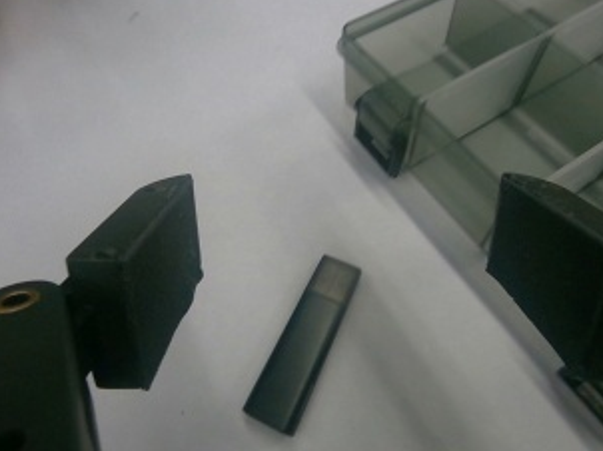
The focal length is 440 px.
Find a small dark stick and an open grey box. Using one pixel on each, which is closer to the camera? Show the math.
Small dark stick: pixel (306, 340), depth ~ 14.7 cm
Open grey box: pixel (534, 102), depth ~ 18.9 cm
Compare the depths: 14.7 < 18.9
Closer to the camera: small dark stick
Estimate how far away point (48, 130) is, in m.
0.21
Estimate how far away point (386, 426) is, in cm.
14.0
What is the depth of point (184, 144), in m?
0.20
